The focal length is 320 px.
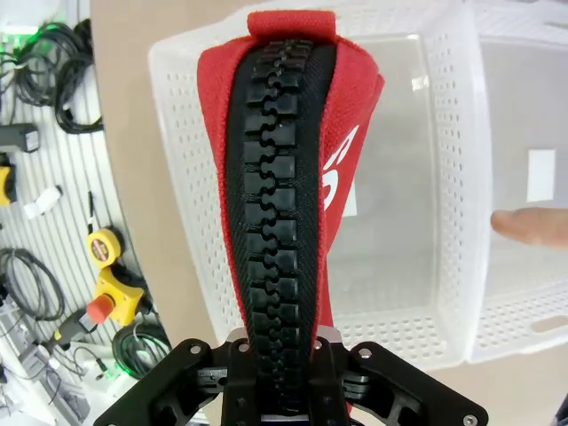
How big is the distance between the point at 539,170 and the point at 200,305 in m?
0.38

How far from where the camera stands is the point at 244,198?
7.1 cm

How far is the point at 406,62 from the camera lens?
0.23 metres

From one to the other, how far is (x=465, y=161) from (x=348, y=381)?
0.597ft

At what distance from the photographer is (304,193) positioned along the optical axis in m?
0.07

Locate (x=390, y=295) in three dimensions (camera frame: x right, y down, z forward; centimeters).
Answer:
(10.5, 7.5, 30.2)

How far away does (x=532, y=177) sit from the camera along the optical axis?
0.24 metres

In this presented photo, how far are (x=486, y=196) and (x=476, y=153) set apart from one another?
30mm

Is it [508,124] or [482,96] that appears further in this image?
[508,124]

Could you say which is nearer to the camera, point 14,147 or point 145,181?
point 145,181

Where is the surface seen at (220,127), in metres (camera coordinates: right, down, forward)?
(-0.014, -0.020, 0.070)

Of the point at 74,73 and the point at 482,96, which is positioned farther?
the point at 74,73

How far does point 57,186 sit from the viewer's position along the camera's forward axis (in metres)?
0.48

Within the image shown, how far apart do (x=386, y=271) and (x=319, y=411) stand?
0.784 ft

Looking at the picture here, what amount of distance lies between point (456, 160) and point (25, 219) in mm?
741

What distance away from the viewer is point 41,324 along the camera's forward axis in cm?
60.7

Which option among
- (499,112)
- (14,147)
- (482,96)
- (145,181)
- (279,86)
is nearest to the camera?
(279,86)

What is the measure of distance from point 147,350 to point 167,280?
12.10 inches

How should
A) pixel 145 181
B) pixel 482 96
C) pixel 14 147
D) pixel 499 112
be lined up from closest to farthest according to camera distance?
pixel 482 96
pixel 499 112
pixel 145 181
pixel 14 147

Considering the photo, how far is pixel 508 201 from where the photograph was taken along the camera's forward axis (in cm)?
25.4

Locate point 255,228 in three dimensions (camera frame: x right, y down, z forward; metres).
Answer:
(-0.007, 0.002, 0.072)

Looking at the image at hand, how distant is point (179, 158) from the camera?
22.0cm

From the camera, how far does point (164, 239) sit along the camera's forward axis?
0.32 m
